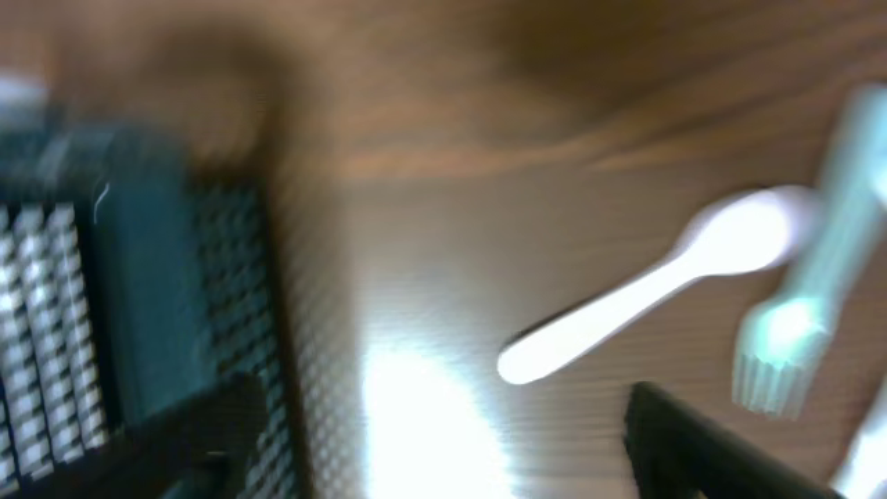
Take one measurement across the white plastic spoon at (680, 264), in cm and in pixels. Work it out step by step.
Real span ≈ 16.5 cm
Endpoints: (502, 351), (814, 200)
Apparent span = √((814 − 502)² + (351 − 200)²) = 347 px
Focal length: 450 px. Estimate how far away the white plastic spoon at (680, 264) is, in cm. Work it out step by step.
Distance from the camera = focal length × real span ÷ apparent span = 450 × 16.5 ÷ 347 = 21.4 cm
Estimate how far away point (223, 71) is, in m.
0.236
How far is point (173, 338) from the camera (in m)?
0.253
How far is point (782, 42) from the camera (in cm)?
20.3
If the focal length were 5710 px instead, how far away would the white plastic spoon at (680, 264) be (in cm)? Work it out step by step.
Distance from the camera = focal length × real span ÷ apparent span = 5710 × 16.5 ÷ 347 = 271.5 cm
